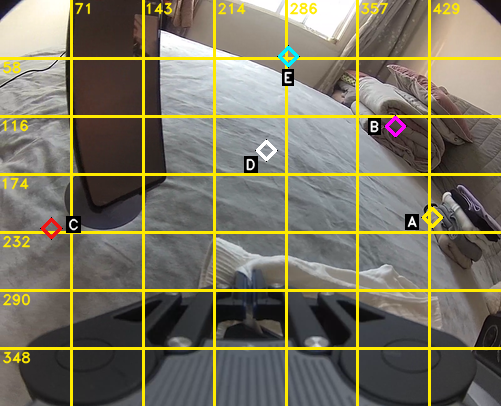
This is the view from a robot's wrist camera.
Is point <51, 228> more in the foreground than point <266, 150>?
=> yes
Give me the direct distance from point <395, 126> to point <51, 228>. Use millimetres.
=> about 1272 millimetres
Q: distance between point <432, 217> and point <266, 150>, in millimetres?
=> about 550 millimetres
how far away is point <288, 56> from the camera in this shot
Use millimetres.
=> about 1970 millimetres
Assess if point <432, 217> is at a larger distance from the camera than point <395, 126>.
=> no
